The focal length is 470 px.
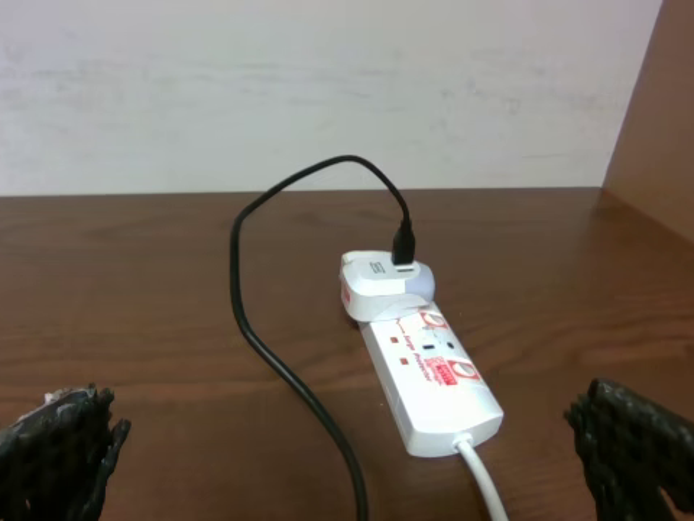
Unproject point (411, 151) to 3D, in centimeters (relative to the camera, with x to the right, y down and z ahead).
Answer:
(8.6, -14.6, 63.0)

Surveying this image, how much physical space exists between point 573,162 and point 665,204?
0.134 metres

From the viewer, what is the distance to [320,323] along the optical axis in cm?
38.6

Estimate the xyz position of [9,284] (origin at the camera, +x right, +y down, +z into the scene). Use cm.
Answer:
(-29.4, 2.1, 39.6)

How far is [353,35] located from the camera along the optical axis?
546 millimetres

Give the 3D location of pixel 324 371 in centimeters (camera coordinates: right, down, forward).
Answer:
(-1.6, 8.0, 34.0)

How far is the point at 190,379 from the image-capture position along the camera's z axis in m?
0.320

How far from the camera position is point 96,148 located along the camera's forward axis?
0.533 m

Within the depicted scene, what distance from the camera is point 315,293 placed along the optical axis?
42.3cm

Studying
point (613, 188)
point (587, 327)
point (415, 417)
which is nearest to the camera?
point (415, 417)

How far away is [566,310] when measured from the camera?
0.435 meters

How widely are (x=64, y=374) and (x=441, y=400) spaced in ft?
0.832

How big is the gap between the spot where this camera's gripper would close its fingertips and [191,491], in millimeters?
198

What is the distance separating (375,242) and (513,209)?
229mm

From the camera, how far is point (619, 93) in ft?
2.180

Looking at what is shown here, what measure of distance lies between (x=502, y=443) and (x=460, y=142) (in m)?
0.442

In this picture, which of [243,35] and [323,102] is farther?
[323,102]

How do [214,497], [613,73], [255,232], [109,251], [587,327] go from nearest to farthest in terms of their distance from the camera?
1. [214,497]
2. [587,327]
3. [109,251]
4. [255,232]
5. [613,73]

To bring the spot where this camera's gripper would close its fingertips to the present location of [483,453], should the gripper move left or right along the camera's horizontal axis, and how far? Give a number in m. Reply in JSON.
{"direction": "right", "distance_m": 0.087}

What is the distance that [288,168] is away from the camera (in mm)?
602

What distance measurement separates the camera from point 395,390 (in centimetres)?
30.3

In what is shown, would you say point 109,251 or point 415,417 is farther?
point 109,251

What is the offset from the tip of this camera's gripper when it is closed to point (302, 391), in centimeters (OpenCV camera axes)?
(-2.7, 5.4, 22.2)

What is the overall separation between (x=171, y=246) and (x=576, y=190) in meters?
0.580

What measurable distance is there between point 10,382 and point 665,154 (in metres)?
0.747

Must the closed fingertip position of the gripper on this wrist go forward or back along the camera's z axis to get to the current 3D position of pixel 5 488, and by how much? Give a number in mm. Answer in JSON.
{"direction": "back", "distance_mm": 31}

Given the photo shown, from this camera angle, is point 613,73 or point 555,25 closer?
point 555,25
